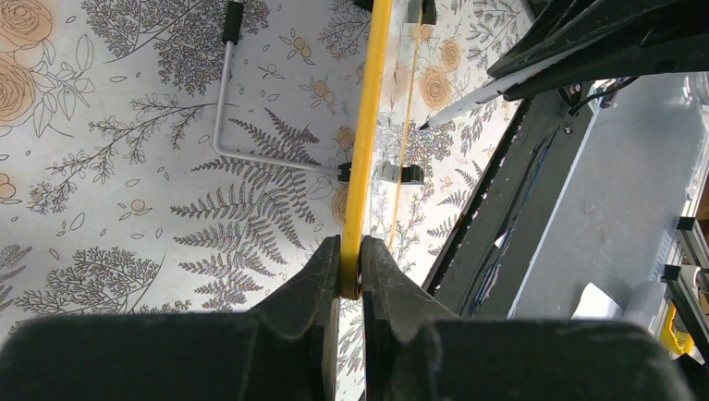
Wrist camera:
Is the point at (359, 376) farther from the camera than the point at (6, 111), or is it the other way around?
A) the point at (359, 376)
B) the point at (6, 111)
A
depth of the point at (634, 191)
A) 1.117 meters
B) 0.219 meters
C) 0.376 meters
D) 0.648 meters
D
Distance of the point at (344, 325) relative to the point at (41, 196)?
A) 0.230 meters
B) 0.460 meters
A
